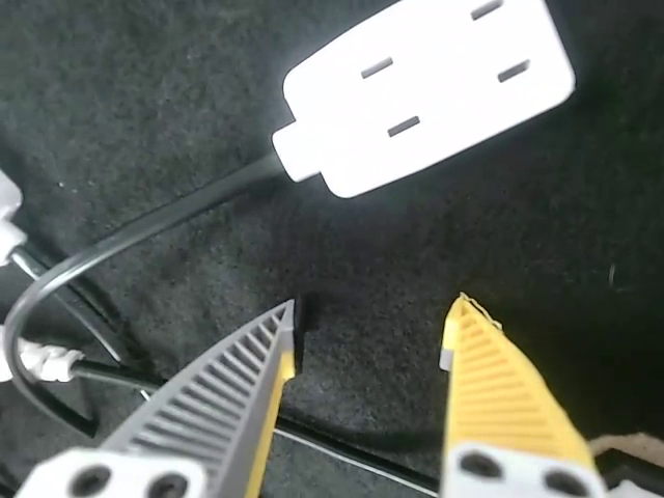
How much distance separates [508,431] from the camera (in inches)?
3.25

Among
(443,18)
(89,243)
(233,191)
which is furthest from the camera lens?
(89,243)

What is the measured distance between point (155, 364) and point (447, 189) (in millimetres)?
98

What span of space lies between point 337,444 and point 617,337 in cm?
7.9

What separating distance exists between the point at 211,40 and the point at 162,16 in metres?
0.013

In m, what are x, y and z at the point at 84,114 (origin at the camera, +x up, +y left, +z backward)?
(0.034, 0.062, -0.124)

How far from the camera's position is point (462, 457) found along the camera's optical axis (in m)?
0.074

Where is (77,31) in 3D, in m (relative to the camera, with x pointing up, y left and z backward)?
(0.053, 0.061, -0.119)

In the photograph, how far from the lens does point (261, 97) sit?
4.54 inches

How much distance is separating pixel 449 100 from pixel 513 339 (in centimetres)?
6.4

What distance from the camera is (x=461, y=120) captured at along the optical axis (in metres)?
0.092

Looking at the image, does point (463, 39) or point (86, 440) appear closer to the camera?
point (463, 39)

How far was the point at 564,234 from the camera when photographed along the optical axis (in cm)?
11.2

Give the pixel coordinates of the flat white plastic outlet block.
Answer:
(425, 83)

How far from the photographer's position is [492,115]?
0.297ft

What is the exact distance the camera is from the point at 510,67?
8.8cm

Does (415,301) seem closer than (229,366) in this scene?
No

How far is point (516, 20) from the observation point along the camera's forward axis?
0.283 ft
